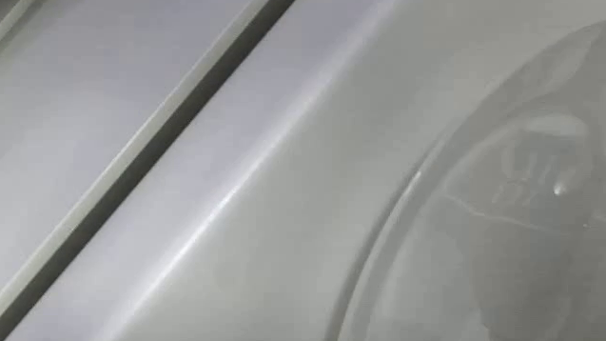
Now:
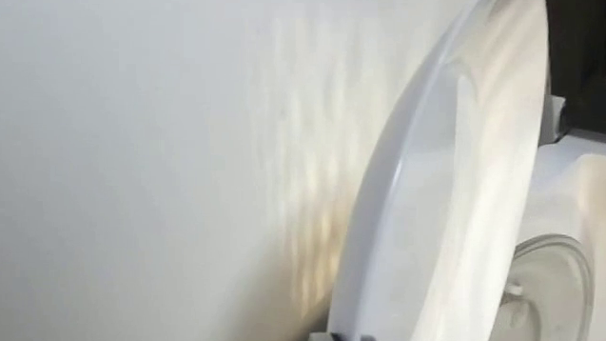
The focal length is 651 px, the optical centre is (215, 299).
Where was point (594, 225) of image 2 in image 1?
out of view
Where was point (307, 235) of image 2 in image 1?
out of view
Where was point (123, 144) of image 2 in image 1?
out of view
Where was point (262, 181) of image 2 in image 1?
out of view
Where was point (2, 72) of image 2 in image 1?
out of view
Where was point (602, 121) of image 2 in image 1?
out of view
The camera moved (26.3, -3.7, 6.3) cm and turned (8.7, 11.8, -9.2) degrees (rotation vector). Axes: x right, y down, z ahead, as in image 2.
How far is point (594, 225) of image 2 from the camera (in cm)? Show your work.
In image 1: out of view, so can't triangulate
Depth by eye ≈ 46.1 cm
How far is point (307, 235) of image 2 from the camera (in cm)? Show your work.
In image 1: out of view, so can't triangulate
Depth by eye ≈ 35.3 cm
